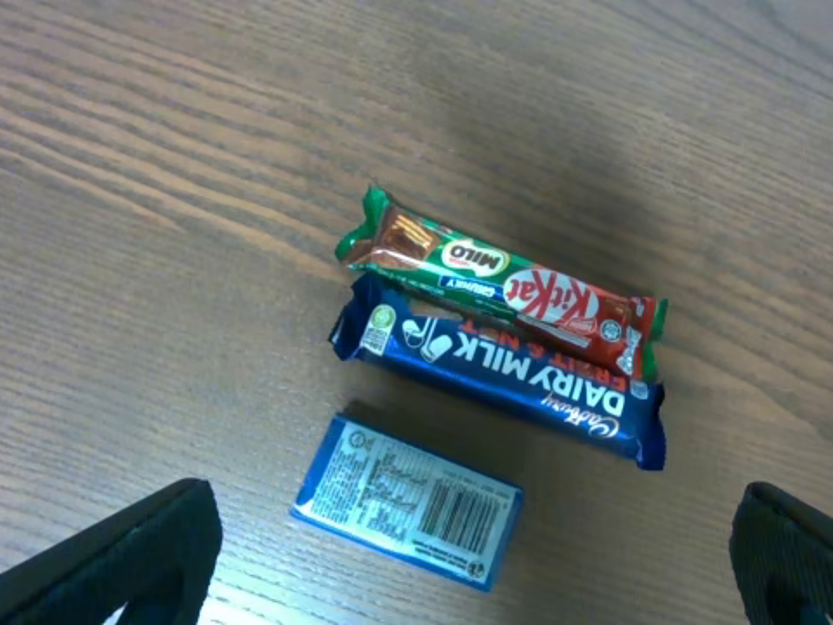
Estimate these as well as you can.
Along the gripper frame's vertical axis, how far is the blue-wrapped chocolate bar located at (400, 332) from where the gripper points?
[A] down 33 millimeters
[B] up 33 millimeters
[A]
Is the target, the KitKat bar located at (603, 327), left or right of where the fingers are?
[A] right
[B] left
[A]
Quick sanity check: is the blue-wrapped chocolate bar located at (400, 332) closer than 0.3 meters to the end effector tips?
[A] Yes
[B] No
[A]
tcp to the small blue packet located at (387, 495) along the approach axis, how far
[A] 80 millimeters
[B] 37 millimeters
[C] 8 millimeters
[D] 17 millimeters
[A]
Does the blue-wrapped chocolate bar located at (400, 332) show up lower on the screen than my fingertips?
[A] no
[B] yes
[A]
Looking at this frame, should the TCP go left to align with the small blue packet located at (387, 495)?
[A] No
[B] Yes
[B]
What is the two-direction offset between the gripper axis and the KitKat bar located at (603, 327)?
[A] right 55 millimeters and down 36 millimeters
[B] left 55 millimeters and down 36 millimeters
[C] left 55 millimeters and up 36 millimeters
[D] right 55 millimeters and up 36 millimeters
[A]
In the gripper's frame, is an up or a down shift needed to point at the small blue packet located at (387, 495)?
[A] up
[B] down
[B]
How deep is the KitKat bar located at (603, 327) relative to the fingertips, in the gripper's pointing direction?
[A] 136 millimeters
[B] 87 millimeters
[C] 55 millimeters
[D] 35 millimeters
[A]
